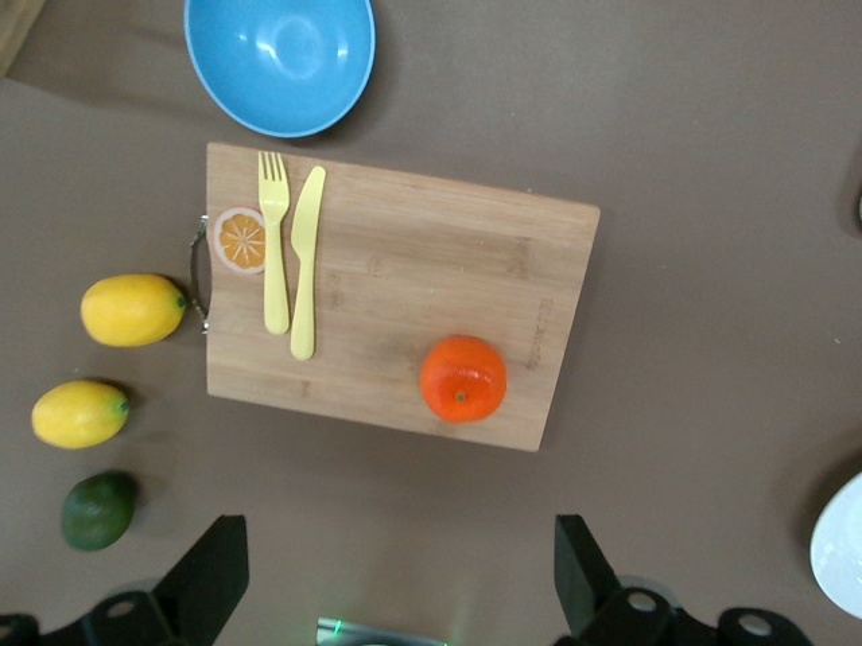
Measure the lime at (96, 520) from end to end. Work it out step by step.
Physical size ~ 7.8 cm
Opposite edges: (92, 550), (104, 471)
Apparent size = sqrt((104 - 92)**2 + (550 - 471)**2) = 80 px
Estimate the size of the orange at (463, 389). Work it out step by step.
Physical size ~ 7.4 cm
Opposite edges: (463, 335), (463, 421)
Apparent size = 421 - 335 = 86 px
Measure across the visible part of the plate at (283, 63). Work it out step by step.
Physical size ~ 12.7 cm
Opposite edges: (194, 68), (371, 68)
Apparent size = 371 - 194 = 177 px
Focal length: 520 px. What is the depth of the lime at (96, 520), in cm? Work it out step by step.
Distance = focal length * physical size / apparent size = 520 * 7.8 / 80 = 50.7 cm
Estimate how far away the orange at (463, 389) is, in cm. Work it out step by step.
Distance = focal length * physical size / apparent size = 520 * 7.4 / 86 = 44.7 cm
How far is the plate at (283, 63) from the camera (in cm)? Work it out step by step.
Distance = focal length * physical size / apparent size = 520 * 12.7 / 177 = 37.3 cm
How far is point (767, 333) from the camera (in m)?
0.466
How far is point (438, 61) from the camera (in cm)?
40.8
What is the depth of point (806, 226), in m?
0.433
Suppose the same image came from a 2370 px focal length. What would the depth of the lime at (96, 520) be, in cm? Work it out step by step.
Distance = focal length * physical size / apparent size = 2370 * 7.8 / 80 = 231.1 cm
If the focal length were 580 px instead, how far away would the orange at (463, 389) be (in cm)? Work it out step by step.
Distance = focal length * physical size / apparent size = 580 * 7.4 / 86 = 49.9 cm
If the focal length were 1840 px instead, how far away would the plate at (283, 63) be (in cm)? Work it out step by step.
Distance = focal length * physical size / apparent size = 1840 * 12.7 / 177 = 132.0 cm
